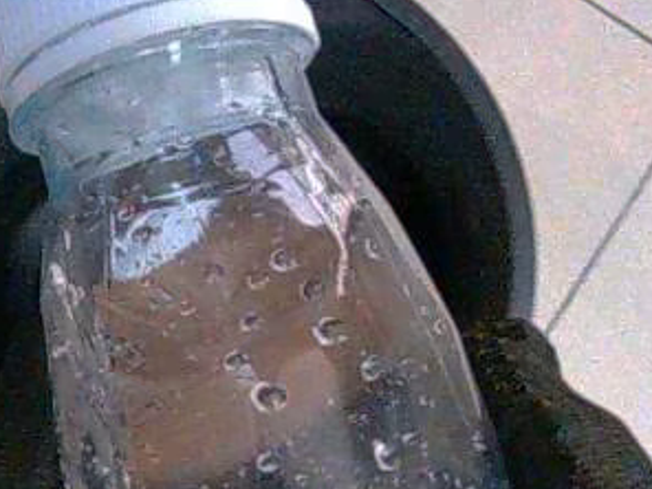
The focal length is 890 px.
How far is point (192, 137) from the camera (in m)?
0.078
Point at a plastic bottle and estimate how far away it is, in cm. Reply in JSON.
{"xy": [261, 437], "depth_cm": 7.1}
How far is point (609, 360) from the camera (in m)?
0.607
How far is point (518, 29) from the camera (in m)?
0.627
